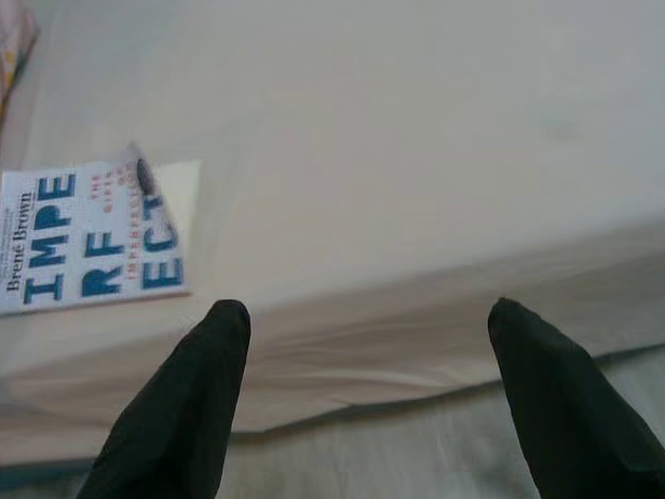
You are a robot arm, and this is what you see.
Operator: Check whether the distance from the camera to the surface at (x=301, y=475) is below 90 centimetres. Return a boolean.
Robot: True
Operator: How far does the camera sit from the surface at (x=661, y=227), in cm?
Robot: Around 34.8 centimetres
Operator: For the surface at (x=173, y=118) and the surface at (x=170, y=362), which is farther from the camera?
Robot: The surface at (x=173, y=118)
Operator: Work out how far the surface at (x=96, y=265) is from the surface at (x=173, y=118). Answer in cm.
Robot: Around 19.4 centimetres
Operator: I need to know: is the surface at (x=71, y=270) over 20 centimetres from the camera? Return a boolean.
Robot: True
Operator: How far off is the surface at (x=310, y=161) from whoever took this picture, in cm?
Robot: Around 41.9 centimetres
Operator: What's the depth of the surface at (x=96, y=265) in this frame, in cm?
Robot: Around 37.9 centimetres
